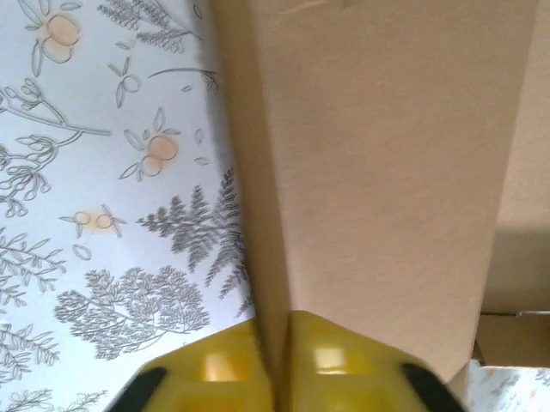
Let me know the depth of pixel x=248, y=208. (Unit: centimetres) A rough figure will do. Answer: 18cm
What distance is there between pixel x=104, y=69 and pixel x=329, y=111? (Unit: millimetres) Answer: 103mm
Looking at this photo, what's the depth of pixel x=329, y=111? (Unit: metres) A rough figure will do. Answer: 0.17m
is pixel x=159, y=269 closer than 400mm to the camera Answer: yes
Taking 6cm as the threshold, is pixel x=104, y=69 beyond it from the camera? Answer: yes
